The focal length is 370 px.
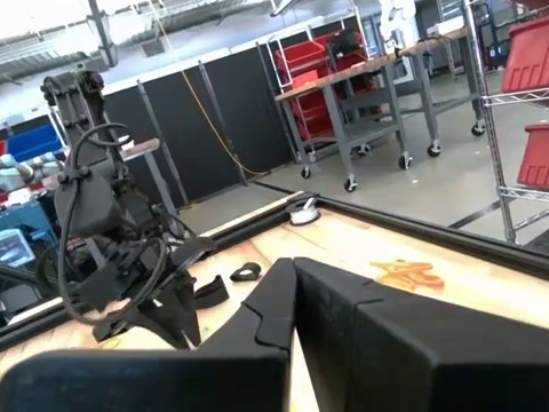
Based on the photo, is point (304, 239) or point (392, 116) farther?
point (392, 116)

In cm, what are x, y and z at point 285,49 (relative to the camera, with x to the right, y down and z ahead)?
(12.4, -187.5, 446.9)

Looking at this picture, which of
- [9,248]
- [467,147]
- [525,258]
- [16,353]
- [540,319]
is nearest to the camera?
[540,319]

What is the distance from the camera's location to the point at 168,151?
4461 mm

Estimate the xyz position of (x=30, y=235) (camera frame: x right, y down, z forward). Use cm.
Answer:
(-156.9, 18.7, 228.4)

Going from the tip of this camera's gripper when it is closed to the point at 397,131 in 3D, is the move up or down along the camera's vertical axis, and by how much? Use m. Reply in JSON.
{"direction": "up", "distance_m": 0.689}

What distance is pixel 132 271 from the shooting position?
376 mm

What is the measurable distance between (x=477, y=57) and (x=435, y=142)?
2.240 metres

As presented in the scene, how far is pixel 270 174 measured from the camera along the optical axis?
477.9 centimetres

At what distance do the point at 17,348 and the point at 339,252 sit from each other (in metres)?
0.597

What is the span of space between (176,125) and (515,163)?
3.438 m

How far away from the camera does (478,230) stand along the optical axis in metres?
1.936

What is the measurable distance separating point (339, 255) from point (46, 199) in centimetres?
256.3

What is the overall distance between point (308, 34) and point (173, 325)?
4911 mm

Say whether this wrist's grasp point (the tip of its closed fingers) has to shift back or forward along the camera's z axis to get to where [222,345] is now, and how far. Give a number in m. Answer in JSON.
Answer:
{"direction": "back", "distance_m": 0.052}

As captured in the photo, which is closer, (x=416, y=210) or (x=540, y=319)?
(x=540, y=319)

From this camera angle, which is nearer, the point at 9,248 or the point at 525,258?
the point at 525,258

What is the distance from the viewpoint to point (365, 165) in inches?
150.98

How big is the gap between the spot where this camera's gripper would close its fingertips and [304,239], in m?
0.571

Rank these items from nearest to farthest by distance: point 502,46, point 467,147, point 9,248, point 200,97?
point 9,248, point 467,147, point 502,46, point 200,97

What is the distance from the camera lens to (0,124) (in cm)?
425.6

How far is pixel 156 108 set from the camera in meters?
4.339

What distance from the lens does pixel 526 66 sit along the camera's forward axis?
1173 mm

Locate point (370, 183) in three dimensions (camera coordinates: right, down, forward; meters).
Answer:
(0.827, -0.194, 3.283)

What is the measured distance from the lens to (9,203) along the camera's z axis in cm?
240.3

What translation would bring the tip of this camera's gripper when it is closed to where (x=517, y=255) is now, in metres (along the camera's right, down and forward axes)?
(0.254, 0.034, 0.296)

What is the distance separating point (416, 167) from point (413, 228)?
290.2 cm
